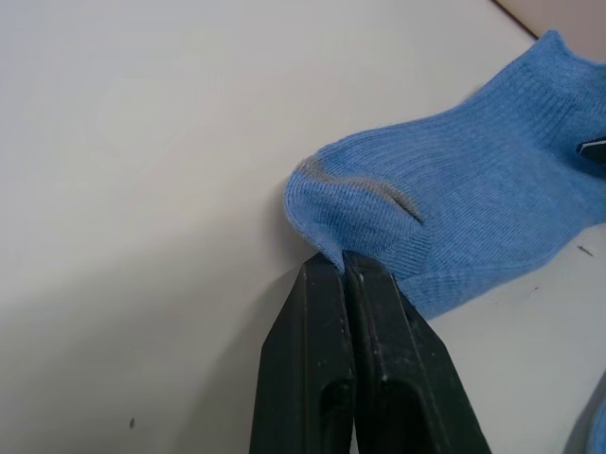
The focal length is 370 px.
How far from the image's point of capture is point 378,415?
58 millimetres

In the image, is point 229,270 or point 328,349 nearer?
point 328,349

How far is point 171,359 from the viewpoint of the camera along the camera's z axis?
0.284 feet

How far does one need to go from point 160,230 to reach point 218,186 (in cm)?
2.3

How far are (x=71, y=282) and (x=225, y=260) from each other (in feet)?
0.123

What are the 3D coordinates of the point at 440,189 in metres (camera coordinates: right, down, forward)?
(0.044, -0.012, 0.119)

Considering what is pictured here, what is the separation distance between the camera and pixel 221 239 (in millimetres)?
106

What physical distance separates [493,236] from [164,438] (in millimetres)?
106

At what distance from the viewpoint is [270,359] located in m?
0.063

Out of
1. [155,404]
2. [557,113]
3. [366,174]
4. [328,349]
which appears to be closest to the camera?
[328,349]

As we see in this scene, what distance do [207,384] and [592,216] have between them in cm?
16.3

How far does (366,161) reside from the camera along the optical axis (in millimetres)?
112

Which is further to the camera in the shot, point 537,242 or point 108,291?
point 537,242

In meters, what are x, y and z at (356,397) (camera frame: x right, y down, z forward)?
(0.009, 0.029, 0.062)

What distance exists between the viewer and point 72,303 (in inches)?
3.41

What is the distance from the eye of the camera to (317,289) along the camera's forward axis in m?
0.074

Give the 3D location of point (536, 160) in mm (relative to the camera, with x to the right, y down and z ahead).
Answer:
(95, -27, 150)

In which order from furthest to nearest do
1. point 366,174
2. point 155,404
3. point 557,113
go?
1. point 557,113
2. point 366,174
3. point 155,404

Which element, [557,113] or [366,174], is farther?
[557,113]

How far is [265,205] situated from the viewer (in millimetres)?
116

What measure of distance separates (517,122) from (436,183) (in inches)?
2.57

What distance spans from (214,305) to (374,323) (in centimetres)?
4.7

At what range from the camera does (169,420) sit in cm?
8.0
